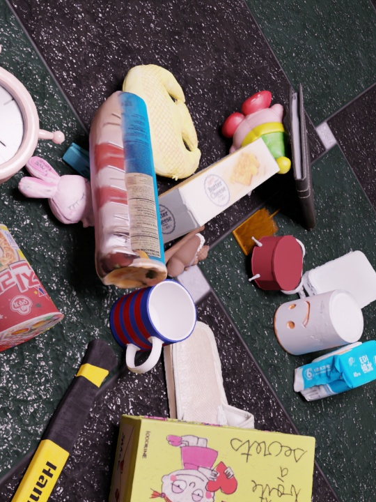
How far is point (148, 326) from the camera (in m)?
0.721
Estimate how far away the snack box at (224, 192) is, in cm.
87.4
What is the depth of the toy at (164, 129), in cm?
87.8
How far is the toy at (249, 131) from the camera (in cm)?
97.0
